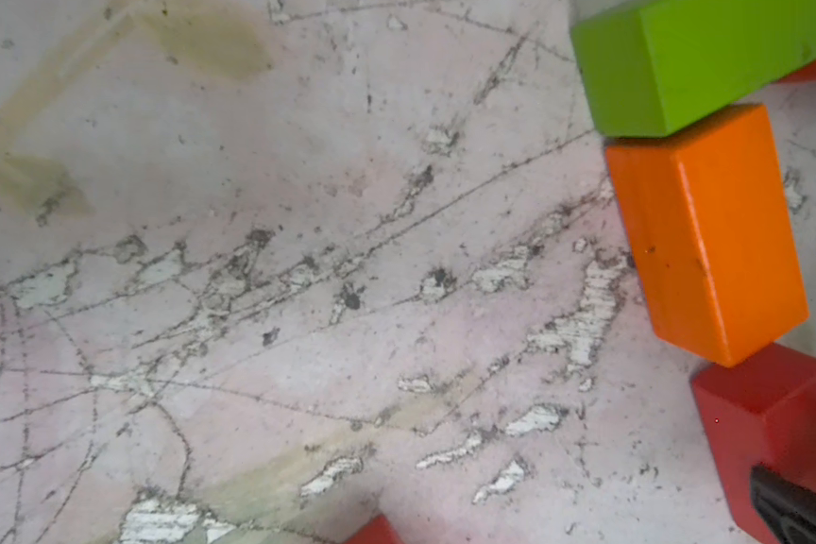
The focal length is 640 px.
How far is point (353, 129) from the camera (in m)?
0.161
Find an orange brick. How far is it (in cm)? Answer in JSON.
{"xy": [703, 204], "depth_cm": 16.0}
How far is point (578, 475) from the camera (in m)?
0.199
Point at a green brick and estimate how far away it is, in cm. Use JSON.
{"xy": [715, 35], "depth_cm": 15.4}
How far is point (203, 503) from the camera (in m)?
0.165
